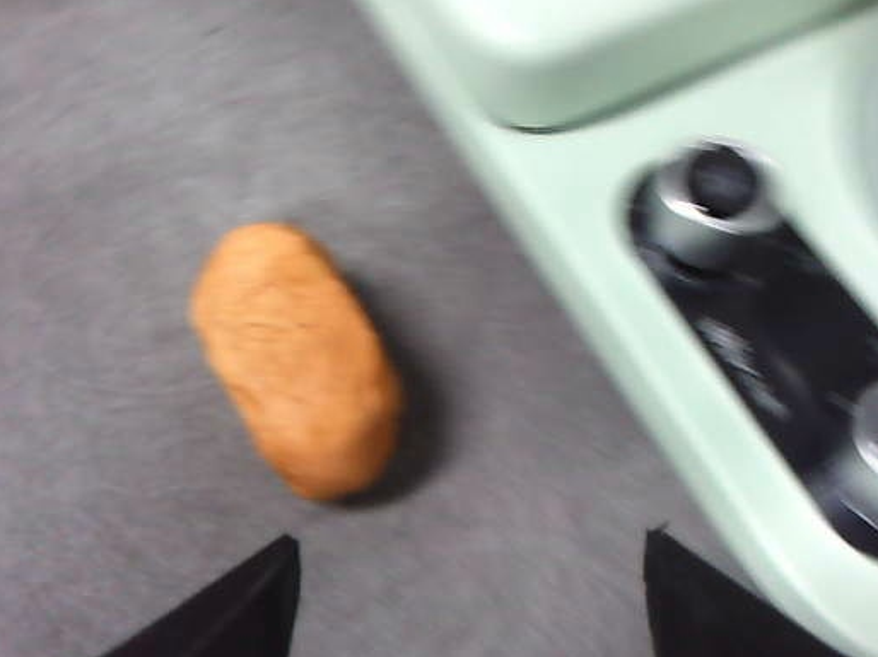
For a straight-on approach to the small knob at column 708, row 198, what lateral and vertical repositioning does the gripper need first?
2.6 in to the right and 1.6 in up.
How far in the gripper's pointing direction does the small knob at column 708, row 198 lie beyond the fingertips?
Approx. 4.5 in.
